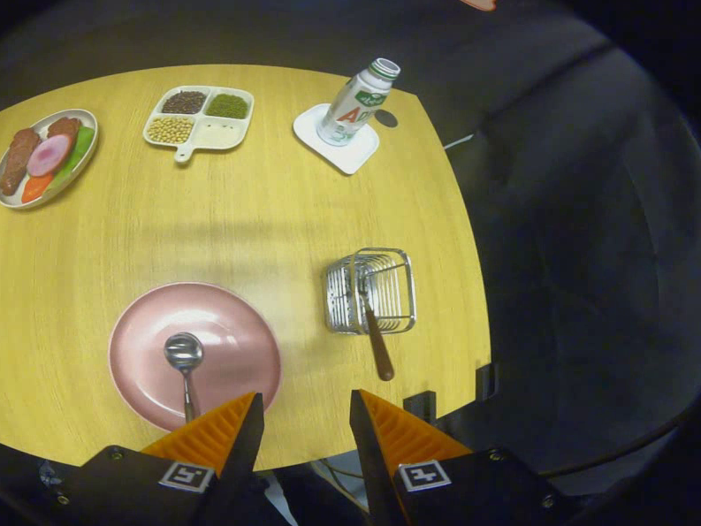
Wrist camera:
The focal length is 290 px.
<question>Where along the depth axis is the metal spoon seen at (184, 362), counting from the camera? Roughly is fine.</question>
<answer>The metal spoon seen at (184, 362) has a depth from the camera of 26 cm.</answer>
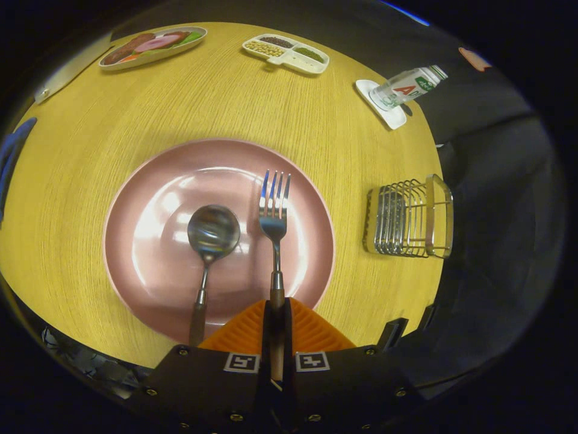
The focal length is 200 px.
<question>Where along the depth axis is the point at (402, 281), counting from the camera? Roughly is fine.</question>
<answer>The point at (402, 281) has a depth from the camera of 28 cm.</answer>
